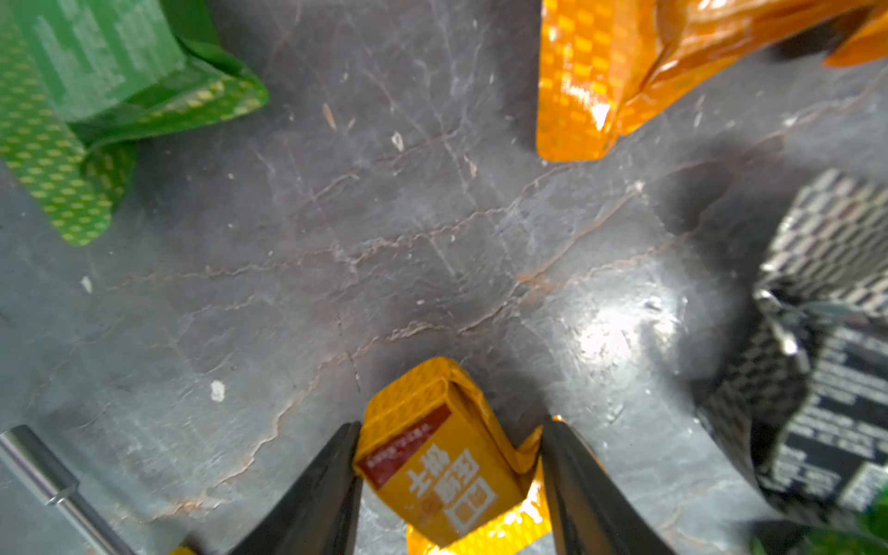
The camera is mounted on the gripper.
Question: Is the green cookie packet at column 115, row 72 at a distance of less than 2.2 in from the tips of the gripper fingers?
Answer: No

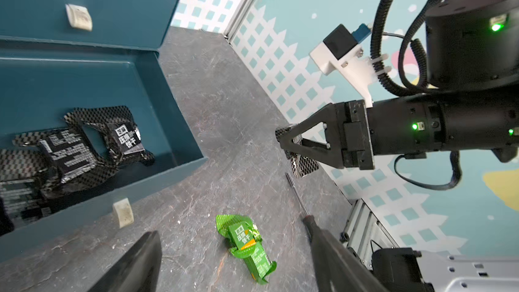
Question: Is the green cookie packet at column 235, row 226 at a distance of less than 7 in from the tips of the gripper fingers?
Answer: No

